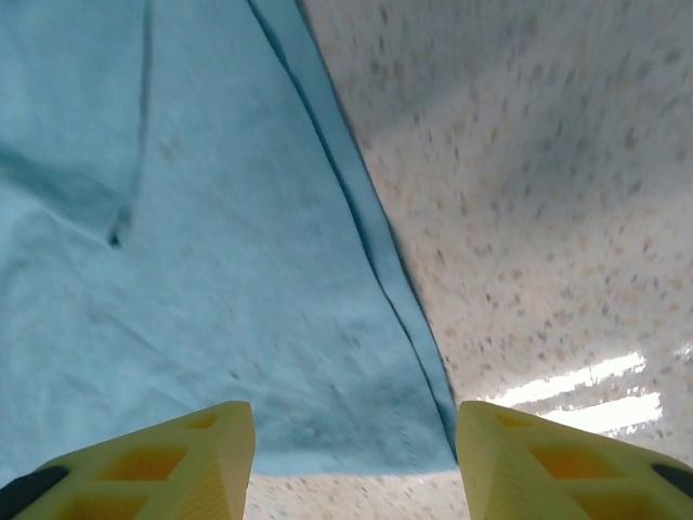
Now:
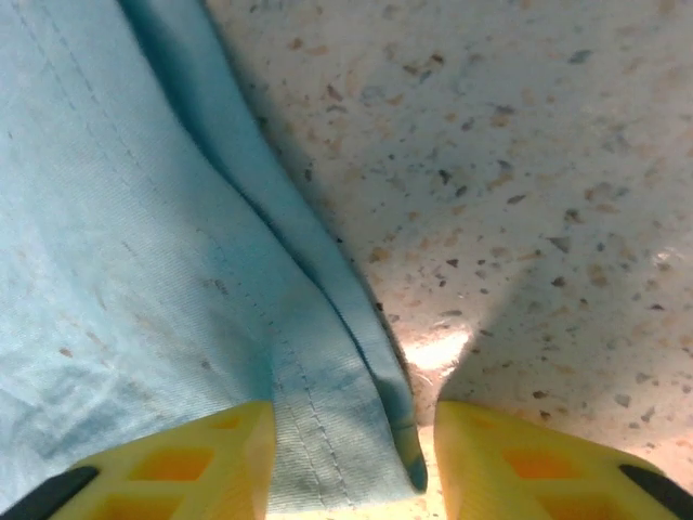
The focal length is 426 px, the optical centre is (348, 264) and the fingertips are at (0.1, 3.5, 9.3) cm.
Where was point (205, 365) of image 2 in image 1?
[332, 387]
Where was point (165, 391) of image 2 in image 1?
[300, 403]
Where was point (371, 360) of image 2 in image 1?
[434, 388]
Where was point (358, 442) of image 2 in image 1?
[424, 435]
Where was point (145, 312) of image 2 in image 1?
[301, 353]
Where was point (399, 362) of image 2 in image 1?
[449, 389]
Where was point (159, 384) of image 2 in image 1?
[297, 398]
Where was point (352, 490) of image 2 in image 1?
[419, 463]
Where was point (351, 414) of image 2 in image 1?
[420, 419]
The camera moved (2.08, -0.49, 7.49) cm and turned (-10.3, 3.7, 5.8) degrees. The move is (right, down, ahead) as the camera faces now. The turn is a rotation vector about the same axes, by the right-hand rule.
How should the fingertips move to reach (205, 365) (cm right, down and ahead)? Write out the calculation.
In image 1: (332, 387)
Lens distortion: small
With the camera's turn undone = (332, 387) rotated by (10.3, -3.7, -5.8) degrees = (314, 310)
Disparity in x = 314 - 205 = 109 px
Pixels from centre = 314 - 348 = -34 px
Depth = (focal length * move right - pixels from centre * move ahead) / disparity = (426 * 2.08 - (-34) * 7.49) / 109 = (886.08 - (-254.66)) / 109 = 1140.74 / 109 = 10.5 cm
Right of the camera = (x - centre x) * depth / focal length = (205 - 348) * 10.5 / 426 = -3.5 cm
Down from the camera = (y - centre y) * depth / focal length = (365 - 264) * 10.5 / 426 = 2.5 cm
From the fingertips = (right, down, depth) - fingertips = (-3.5, 2.5, 10.5) - (0.1, 3.5, 9.3) = (-3.6, -1.0, 1.2) cm
If I closed now, would that point be between the fingertips? maybe
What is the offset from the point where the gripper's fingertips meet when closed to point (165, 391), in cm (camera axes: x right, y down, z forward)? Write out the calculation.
In image 1: (300, 403)
Lens distortion: small
With the camera's turn undone = (300, 403) rotated by (10.3, -3.7, -5.8) degrees = (285, 328)
Disparity in x = 285 - 165 = 120 px
Pixels from centre = 285 - 348 = -63 px
Depth = (focal length * move right - pixels from centre * move ahead) / disparity = (426 * 2.08 - (-63) * 7.49) / 120 = (886.08 - (-471.87)) / 120 = 1357.95 / 120 = 11.3 cm
Right of the camera = (x - centre x) * depth / focal length = (165 - 348) * 11.3 / 426 = -4.9 cm
Down from the camera = (y - centre y) * depth / focal length = (391 - 264) * 11.3 / 426 = 3.4 cm
From the fingertips = (right, down, depth) - fingertips = (-4.9, 3.4, 11.3) - (0.1, 3.5, 9.3) = (-5.0, -0.1, 2.0) cm
If I closed now, would that point be between the fingertips? no
